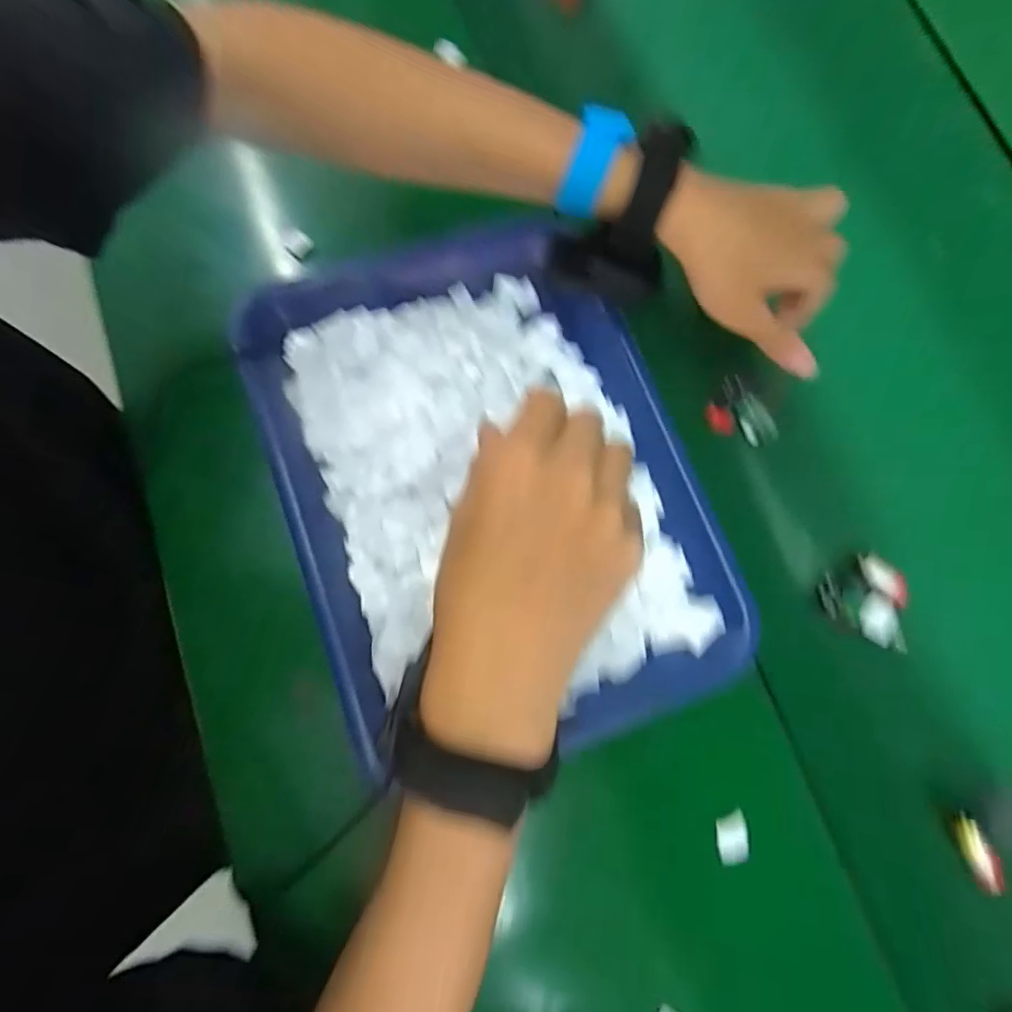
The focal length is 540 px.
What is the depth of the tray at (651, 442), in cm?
36.0
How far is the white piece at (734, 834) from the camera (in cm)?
33.6
